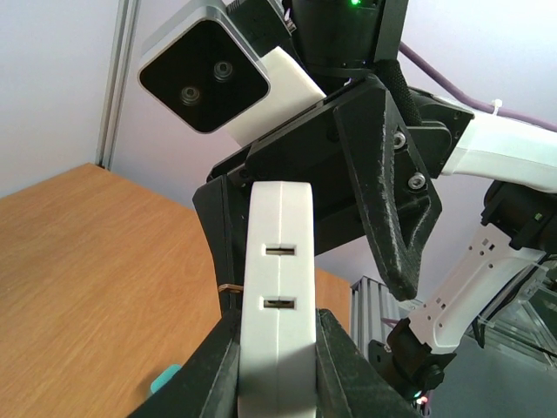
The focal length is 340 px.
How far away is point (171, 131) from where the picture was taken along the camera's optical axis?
80.9 centimetres

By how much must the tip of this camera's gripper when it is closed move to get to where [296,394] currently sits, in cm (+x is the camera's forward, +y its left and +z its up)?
(-2.4, -0.4, -0.6)

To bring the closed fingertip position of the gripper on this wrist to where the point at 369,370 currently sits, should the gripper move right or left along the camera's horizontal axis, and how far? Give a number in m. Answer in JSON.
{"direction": "right", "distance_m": 0.017}

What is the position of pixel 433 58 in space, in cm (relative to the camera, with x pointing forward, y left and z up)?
(63.2, -29.6, 27.6)

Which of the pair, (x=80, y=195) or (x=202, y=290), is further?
(x=80, y=195)

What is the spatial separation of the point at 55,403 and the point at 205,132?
0.41m

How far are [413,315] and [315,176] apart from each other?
0.44 metres

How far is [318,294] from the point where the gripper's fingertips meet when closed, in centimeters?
66.2

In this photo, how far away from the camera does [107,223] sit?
2.208ft

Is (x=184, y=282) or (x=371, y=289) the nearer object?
(x=184, y=282)

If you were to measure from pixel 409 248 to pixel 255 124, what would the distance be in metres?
0.09

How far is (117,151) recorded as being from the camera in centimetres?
86.2

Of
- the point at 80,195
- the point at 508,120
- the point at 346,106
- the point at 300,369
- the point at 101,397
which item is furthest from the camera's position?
the point at 80,195

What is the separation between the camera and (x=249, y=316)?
0.08 meters

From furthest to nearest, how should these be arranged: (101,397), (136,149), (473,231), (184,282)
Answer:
(136,149) → (473,231) → (184,282) → (101,397)

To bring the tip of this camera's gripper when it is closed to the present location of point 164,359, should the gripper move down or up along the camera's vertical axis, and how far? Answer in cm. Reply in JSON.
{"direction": "down", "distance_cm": 18.3}

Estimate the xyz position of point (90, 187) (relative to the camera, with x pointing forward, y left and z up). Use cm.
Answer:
(74.7, 40.9, 4.1)

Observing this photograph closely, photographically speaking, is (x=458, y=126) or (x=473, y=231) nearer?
(x=458, y=126)

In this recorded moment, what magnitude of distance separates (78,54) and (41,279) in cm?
43.1

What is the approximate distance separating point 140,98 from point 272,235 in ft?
2.67

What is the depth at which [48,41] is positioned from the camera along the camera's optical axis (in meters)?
0.58

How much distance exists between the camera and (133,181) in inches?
34.83

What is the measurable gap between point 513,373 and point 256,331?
0.93 meters

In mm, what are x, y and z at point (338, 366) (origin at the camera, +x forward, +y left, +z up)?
(65, -12, -30)

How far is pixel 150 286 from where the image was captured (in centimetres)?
58.1

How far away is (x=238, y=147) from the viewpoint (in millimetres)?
791

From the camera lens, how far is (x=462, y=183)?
28.54 inches
